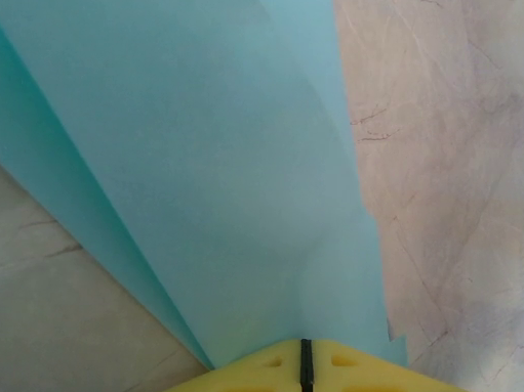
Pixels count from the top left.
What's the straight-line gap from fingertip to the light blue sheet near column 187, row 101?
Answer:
2.4 inches.
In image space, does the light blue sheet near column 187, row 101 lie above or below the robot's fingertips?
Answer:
Above.
